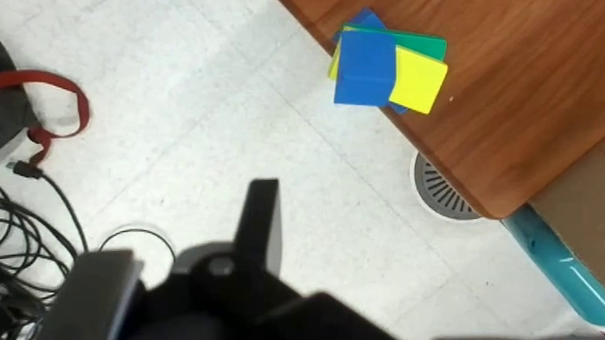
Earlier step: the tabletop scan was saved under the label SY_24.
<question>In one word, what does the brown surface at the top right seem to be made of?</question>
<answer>Wood</answer>
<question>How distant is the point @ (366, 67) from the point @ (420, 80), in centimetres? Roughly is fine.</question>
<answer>approx 3 centimetres</answer>
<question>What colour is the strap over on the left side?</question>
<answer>Red</answer>
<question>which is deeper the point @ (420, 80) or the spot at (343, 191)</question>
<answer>The spot at (343, 191) is deeper.</answer>
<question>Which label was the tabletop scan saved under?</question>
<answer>The tabletop scan was saved under the label SY_24.</answer>
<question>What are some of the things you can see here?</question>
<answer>Colourful flat pieces, a brown tabletop, cables, a red strap, a floor drain</answer>
